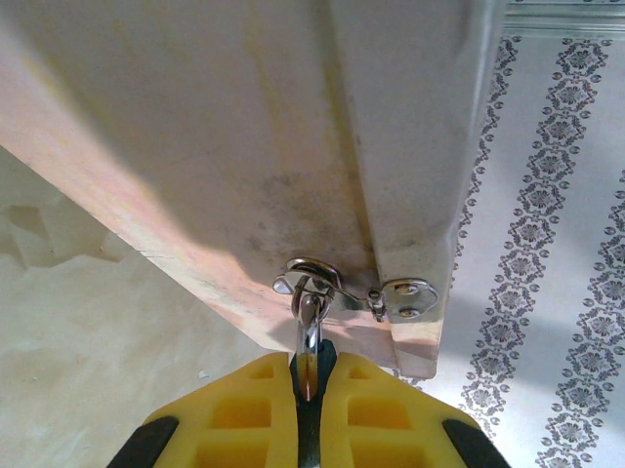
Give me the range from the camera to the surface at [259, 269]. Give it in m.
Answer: about 0.108 m
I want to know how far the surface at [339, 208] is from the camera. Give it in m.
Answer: about 0.071 m
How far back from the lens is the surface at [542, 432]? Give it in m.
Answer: about 0.626 m
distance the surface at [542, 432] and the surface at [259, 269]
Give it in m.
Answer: about 0.727 m
